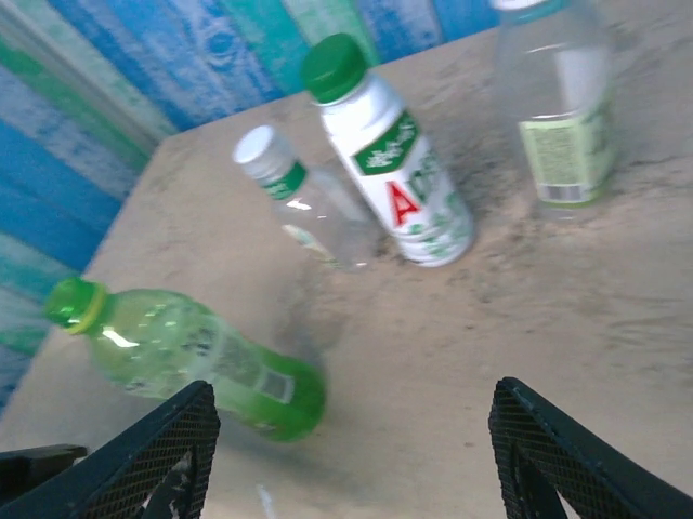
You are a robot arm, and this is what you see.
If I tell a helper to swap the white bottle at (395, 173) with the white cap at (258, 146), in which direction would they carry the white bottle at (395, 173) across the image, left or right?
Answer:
left
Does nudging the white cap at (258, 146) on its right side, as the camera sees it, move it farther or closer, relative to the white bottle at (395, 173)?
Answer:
farther
